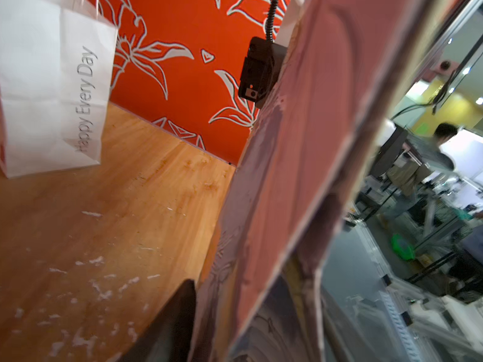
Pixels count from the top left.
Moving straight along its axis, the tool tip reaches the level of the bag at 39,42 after 27.1 cm.
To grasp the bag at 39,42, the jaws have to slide left.
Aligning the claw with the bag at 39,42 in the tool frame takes 29.5 cm left and 11.0 cm up.
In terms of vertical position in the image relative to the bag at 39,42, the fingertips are further down.
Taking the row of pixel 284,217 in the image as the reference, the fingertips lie below it.
